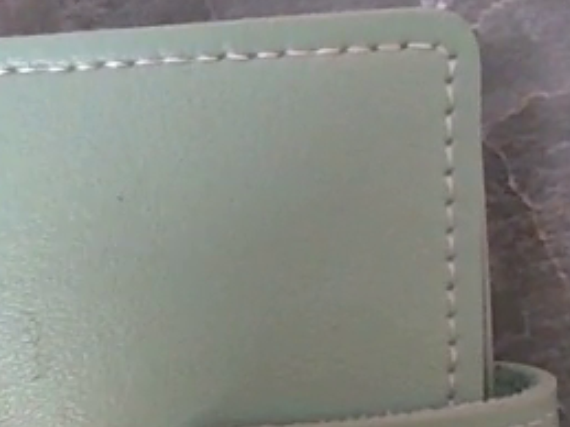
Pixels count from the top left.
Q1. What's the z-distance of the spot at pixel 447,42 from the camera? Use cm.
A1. 8.8 cm.

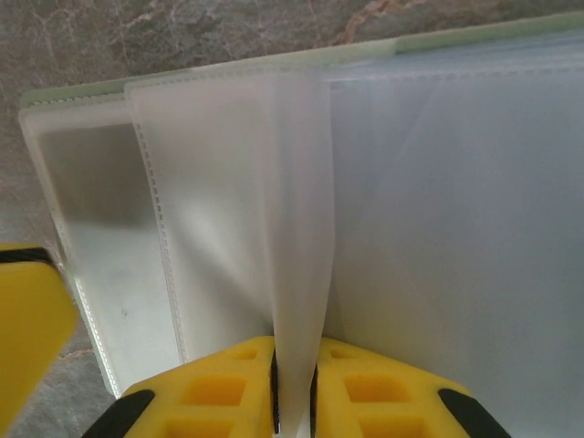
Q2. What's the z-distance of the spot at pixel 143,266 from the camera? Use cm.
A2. 10.3 cm.

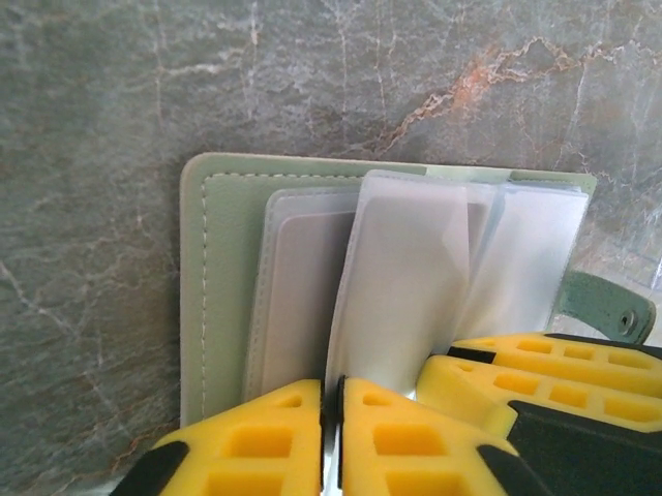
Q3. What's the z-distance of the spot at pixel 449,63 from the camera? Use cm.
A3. 9.9 cm.

